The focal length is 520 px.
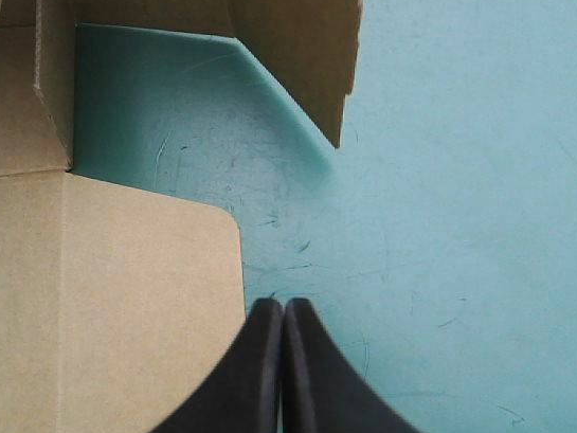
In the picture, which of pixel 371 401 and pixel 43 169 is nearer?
pixel 371 401

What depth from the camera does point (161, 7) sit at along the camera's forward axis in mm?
297

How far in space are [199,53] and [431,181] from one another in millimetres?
158

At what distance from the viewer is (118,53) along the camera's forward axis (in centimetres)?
31.6

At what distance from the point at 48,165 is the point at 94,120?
3.7 centimetres

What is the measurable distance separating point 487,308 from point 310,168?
122 millimetres

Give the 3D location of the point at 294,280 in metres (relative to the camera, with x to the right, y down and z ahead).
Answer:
(0.003, 0.035, 0.289)

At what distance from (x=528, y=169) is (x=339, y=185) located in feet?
0.354

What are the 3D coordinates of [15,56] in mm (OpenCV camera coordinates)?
(-166, -97, 313)

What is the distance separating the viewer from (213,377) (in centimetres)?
8.5

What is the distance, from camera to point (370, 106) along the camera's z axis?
0.310 m

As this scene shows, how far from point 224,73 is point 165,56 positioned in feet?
0.125

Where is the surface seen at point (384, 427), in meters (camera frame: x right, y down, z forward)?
(0.013, 0.028, 0.072)

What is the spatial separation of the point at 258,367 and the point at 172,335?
204 millimetres

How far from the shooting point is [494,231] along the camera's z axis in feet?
0.969

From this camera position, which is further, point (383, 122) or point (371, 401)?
point (383, 122)

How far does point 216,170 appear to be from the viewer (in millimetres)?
301

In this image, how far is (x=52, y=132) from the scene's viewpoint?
30.3 centimetres

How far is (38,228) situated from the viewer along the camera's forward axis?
29.1 centimetres

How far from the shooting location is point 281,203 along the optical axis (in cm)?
29.7
